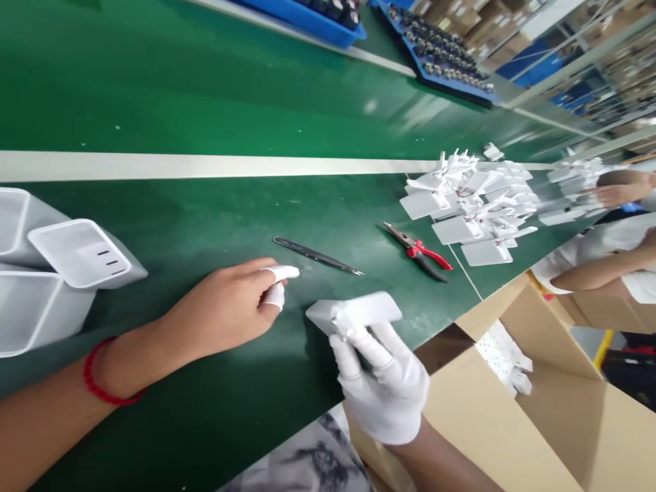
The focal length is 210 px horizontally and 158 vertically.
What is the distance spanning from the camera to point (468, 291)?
0.403 meters

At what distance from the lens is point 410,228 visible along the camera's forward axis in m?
0.393

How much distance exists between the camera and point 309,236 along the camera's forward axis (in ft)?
0.900

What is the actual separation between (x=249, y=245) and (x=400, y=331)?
0.852ft

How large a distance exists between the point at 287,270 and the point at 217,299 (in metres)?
0.072

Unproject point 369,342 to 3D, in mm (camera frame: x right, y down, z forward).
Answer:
(35, 109, 189)

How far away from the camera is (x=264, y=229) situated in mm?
247

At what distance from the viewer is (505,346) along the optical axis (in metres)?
0.888

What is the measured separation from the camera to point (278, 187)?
28.2 cm

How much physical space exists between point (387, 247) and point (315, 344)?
0.202 metres

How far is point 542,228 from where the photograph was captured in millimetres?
752

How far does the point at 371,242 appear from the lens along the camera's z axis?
1.075ft

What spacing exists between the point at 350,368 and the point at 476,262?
1.230 feet

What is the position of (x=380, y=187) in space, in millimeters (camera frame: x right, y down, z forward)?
(90, -136, 387)

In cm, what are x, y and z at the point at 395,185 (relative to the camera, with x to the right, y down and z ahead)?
(12.5, -15.0, 41.5)

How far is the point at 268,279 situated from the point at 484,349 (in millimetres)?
978

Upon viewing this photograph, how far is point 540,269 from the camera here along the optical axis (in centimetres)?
88.0

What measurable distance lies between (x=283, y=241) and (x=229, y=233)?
2.44 inches
